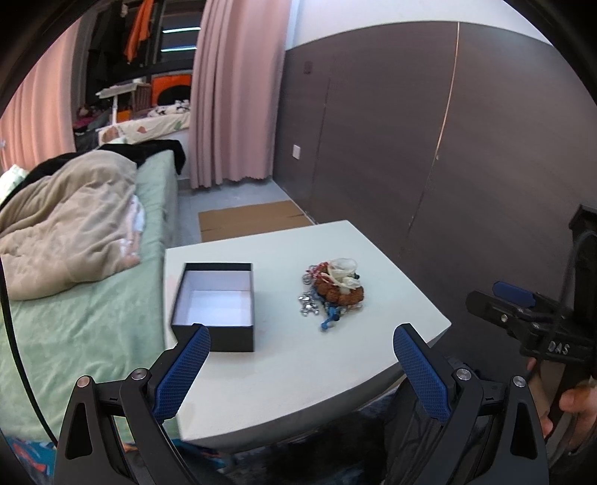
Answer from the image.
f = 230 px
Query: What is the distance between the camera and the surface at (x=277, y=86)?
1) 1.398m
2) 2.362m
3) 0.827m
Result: 1)
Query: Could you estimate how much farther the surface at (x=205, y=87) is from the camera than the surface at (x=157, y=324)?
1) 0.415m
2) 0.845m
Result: 2)
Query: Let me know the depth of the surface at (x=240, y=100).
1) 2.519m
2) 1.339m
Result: 2)
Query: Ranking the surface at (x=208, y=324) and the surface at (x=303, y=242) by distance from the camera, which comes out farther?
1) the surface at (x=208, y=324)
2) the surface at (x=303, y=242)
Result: 2)
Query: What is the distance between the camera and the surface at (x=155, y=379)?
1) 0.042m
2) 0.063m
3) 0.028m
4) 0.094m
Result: 2)
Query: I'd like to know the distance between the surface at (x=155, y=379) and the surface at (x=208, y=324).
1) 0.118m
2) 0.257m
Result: 2)
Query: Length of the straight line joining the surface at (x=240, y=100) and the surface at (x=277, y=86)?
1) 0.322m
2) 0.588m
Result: 1)
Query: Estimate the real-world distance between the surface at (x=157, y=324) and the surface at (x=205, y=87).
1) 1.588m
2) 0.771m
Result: 1)
